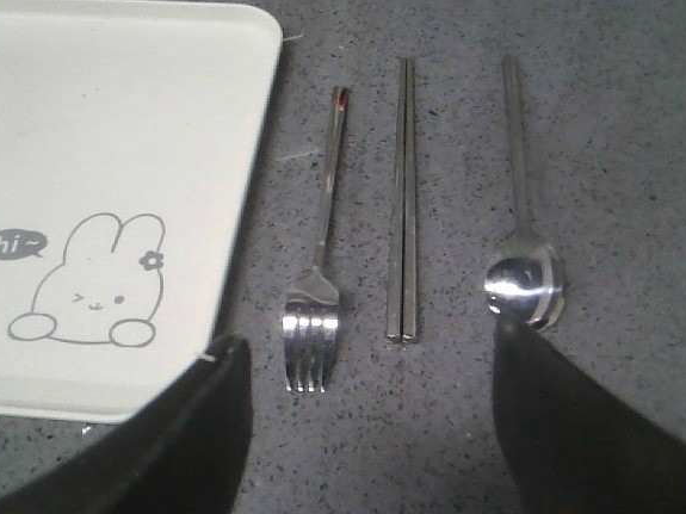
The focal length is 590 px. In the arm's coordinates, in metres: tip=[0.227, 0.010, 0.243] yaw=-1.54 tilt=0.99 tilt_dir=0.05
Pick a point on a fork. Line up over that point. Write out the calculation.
Fork: pixel (313, 302)
Going straight down, the gripper lands at: (395, 507)
Error right in the picture ≈ -0.033 m
Error up in the picture ≈ 0.084 m
Picture right, in the arm's axes = (cos(yaw), sin(yaw)) = (cos(-1.54), sin(-1.54)) = (0.031, -1.000)
Picture up, in the arm's axes = (-sin(yaw), cos(yaw)) = (1.000, 0.031)
Move = error right × picture right + error up × picture up = -0.033 × (0.031, -1.000) + 0.084 × (1.000, 0.031) = (0.083, 0.036) m
New position = tip + move = (0.227, 0.010) + (0.083, 0.036) = (0.310, 0.046) m
Length of the move = √(0.083² + 0.036²) = 0.090 m
Lined up before the move (within 0.02 m)? 0.090 ≥ 0.02, so no
